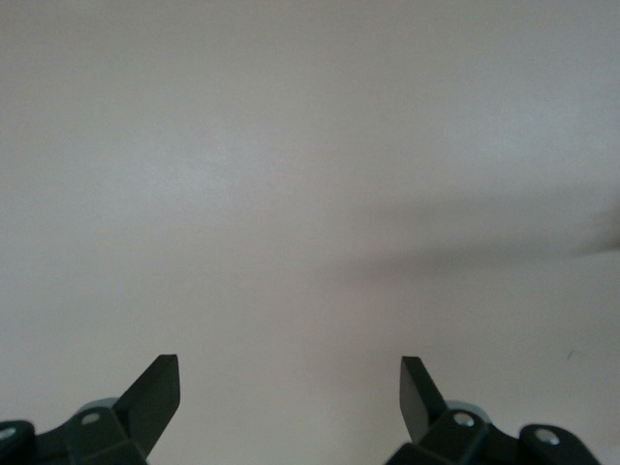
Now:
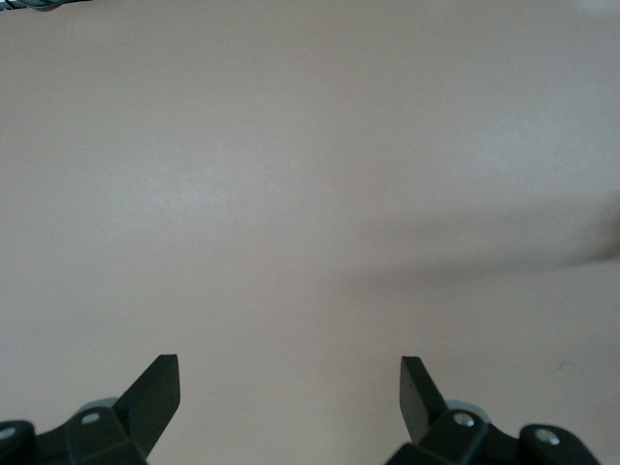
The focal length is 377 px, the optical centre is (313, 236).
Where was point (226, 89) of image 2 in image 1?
[226, 68]
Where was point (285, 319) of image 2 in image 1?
[288, 308]
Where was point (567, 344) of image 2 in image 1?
[575, 333]
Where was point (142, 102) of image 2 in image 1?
[138, 81]
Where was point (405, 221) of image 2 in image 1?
[413, 208]
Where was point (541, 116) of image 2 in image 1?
[556, 98]
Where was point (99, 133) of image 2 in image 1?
[92, 114]
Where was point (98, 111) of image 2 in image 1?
[91, 91]
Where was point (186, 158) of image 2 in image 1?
[185, 141]
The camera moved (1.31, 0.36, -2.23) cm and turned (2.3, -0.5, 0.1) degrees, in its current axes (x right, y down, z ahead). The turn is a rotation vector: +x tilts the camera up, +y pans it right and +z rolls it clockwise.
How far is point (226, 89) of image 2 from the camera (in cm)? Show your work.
Match in image 1: (226, 68)
Lens distortion: small
Corrected for the turn = (226, 68) rotated by (-2.3, 0.5, -0.1) degrees = (231, 86)
Disparity in x = 231 − 226 = 5 px, too small to triangulate
Depth ≈ 61.0 cm
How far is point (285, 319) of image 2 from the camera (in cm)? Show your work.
Match in image 1: (288, 308)
Lens distortion: small
Corrected for the turn = (288, 308) rotated by (-2.3, 0.5, -0.1) degrees = (291, 324)
Disparity in x = 291 − 285 = 6 px, too small to triangulate
Depth ≈ 64.7 cm
